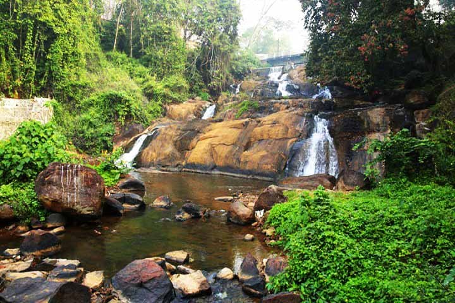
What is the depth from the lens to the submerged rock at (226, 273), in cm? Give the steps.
Edge pixels: (215, 275), (234, 275)
Actual size across the line of sight ≈ 31.2 cm
Size in the image = 234 − 215 = 19 px
Focal length ≈ 300 px
Distance from the camera = focal length × actual size / size in the image = 300 × 31.2 / 19 = 492.6 cm
